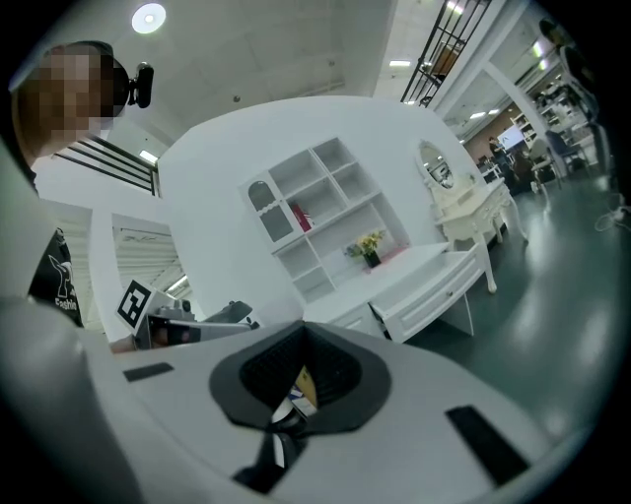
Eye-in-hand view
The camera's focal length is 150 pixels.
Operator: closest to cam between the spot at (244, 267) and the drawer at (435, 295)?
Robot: drawer at (435, 295)
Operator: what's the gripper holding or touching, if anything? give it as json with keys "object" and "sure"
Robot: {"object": "something yellowish and white shows in the dark opening between the jaws, but it's unclear what it is or whether it's being held", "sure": false}
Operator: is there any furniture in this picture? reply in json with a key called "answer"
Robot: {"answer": "yes"}
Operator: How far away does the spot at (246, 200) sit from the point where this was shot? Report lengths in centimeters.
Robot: 113.0
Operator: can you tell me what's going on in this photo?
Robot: it's a fisheye view from a gripper facing a white desk with shelves, an open drawer and a pot of yellow flowers, with a cream vanity table beside it and a person with a blurred face at the upper left.
